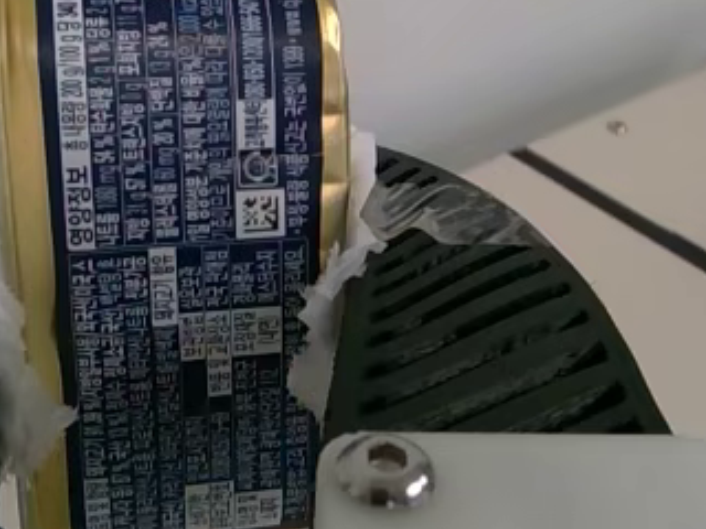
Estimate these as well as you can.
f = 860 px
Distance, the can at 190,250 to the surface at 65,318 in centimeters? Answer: Just about 1.8 cm.
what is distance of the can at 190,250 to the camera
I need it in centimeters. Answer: 10.7 cm, roughly.
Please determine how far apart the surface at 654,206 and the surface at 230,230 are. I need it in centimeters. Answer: Somewhere around 49.5 cm.
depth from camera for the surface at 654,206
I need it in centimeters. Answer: Depth: 55.9 cm.
